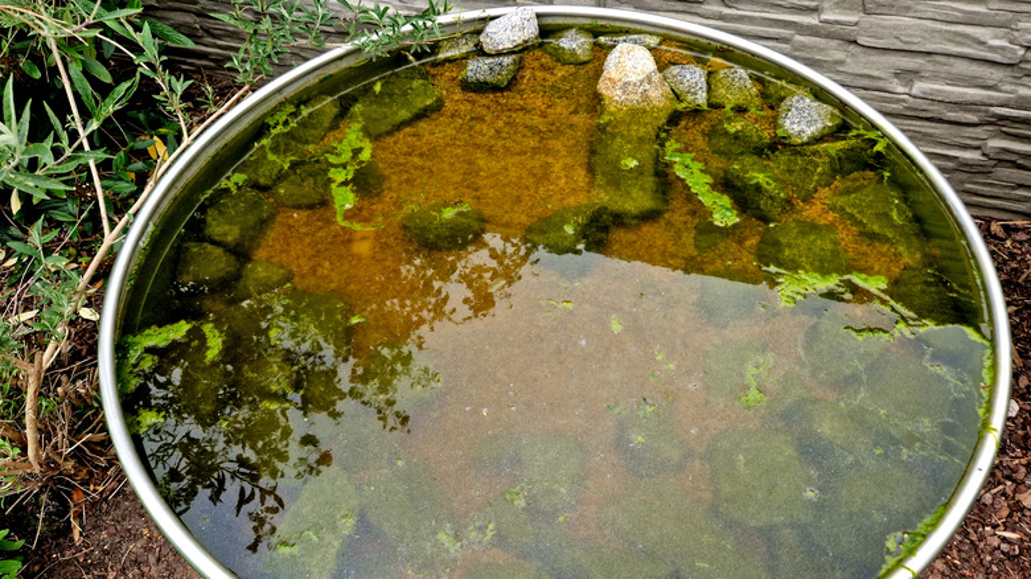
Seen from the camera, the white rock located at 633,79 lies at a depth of 5 feet.
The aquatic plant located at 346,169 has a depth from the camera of 4 feet.
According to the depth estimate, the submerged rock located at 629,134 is 4 feet from the camera.
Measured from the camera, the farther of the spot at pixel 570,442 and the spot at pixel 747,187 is the spot at pixel 747,187.
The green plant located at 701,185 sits 4 feet from the camera.
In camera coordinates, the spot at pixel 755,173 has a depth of 4 feet.
